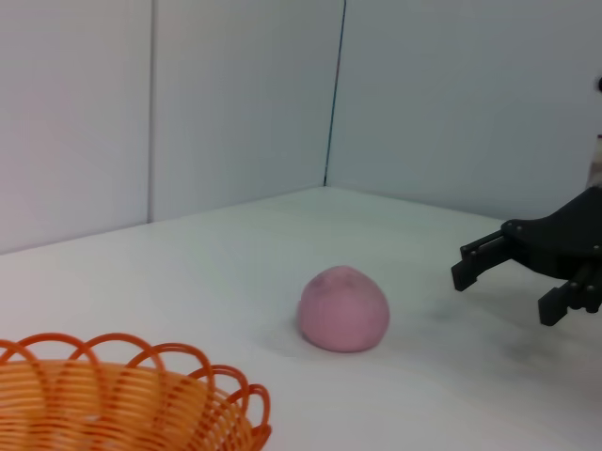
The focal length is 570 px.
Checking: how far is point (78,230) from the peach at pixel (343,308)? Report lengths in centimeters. 30.5 centimeters
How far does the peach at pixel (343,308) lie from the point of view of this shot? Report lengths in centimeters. 36.1 centimeters
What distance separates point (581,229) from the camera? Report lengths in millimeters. 374 millimeters
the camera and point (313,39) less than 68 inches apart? Yes
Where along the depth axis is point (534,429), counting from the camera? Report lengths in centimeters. 30.9 centimeters
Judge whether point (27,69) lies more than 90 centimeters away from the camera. No
